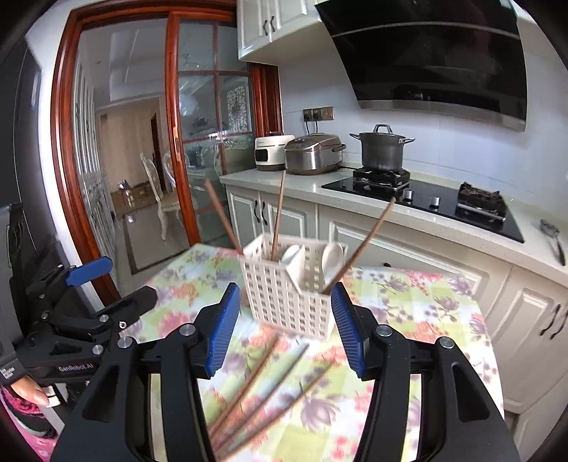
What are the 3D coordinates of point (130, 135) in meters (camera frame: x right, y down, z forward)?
(-3.877, -2.495, 4.056)

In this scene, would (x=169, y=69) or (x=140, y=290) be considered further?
(x=169, y=69)

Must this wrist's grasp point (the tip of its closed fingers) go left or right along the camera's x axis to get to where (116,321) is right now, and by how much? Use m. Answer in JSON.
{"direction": "left", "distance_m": 0.107}

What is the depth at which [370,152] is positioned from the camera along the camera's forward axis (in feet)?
2.674

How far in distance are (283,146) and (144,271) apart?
1.776 meters

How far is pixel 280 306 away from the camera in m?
0.332

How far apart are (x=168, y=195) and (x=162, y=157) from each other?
2503 mm

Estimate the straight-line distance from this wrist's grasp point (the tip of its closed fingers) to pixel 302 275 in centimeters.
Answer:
24.5

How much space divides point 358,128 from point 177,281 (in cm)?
122.5

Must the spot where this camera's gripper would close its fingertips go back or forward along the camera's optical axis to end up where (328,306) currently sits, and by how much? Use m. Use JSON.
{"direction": "forward", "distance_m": 0.160}

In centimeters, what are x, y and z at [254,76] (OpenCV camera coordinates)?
(-24.0, -123.3, 137.4)

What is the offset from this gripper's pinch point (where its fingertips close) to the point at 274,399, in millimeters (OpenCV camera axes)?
(-16, 193, 114)

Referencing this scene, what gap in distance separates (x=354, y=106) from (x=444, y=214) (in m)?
0.906

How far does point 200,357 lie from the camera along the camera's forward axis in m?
0.070

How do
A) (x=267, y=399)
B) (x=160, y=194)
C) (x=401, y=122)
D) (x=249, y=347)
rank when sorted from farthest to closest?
(x=160, y=194) → (x=401, y=122) → (x=249, y=347) → (x=267, y=399)

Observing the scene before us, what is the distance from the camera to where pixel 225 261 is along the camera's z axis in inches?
23.13

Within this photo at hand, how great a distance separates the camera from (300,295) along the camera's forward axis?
303 millimetres

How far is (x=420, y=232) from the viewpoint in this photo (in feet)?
1.855

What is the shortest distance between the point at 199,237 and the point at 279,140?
0.862m

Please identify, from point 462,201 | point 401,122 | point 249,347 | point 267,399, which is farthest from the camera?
point 401,122

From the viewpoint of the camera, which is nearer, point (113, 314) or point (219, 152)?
point (113, 314)

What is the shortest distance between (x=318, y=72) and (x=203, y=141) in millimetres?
918

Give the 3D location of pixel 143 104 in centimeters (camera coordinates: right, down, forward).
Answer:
(-339.1, -310.9, 370.5)

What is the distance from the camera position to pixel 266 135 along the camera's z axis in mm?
1294

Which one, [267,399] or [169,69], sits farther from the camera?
[169,69]

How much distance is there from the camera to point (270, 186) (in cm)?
100.8

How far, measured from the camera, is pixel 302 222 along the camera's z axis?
960 mm
